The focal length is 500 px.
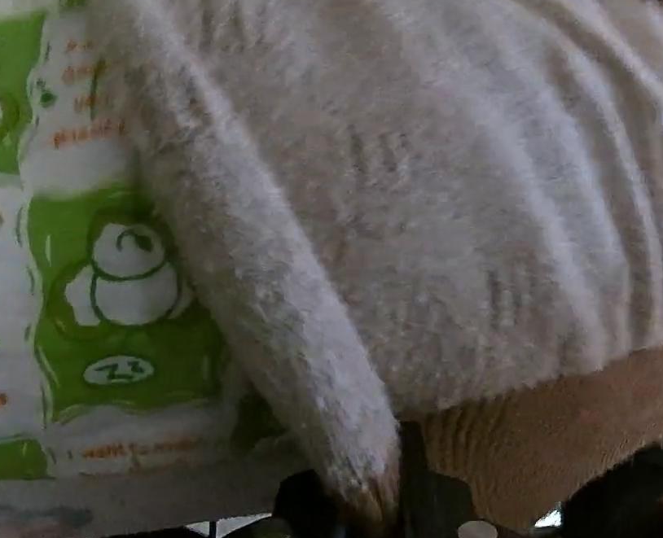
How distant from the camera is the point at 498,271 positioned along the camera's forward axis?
0.432ft

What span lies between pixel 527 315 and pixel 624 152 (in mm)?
93

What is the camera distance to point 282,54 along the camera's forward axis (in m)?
0.12

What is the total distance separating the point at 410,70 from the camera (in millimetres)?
135

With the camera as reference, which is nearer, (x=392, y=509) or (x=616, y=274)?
(x=392, y=509)

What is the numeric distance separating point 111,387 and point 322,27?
4.22 inches

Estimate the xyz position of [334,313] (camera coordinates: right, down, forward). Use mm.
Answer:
(1, 9, 97)

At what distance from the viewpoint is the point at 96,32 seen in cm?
10.3

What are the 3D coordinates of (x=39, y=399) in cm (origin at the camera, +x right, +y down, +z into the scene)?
(-5.9, 2.5, 8.6)

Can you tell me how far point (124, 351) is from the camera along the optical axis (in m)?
0.09

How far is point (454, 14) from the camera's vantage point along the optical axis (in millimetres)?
156

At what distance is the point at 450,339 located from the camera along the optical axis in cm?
12.5

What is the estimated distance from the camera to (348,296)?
11.5cm

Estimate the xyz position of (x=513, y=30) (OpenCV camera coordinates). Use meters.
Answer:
(0.067, -0.093, 0.169)

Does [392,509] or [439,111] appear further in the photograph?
[439,111]

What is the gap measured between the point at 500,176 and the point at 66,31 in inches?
4.85

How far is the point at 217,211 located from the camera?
3.67 inches

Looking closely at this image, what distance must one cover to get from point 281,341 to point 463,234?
0.205ft

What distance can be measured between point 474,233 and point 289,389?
0.227ft

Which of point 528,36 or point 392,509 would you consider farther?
point 528,36

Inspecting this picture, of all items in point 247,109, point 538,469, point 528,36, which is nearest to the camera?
point 247,109

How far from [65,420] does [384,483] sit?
66 millimetres

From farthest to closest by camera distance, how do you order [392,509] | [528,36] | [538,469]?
[528,36], [538,469], [392,509]
